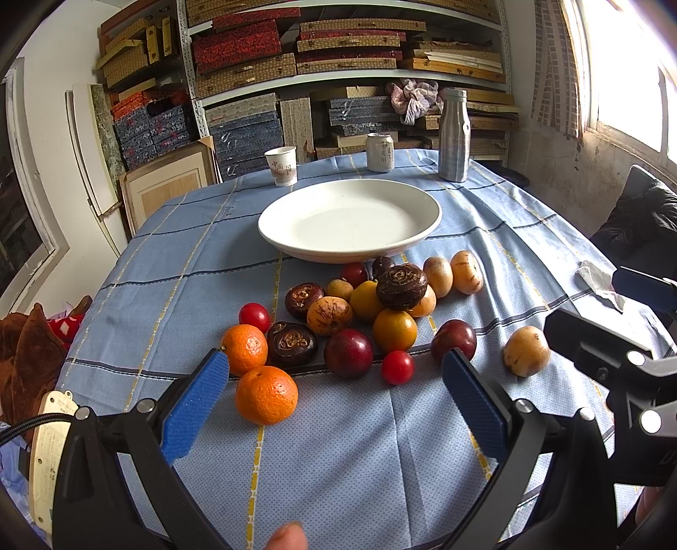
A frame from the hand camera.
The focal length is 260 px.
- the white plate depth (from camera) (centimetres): 39
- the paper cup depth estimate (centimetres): 52
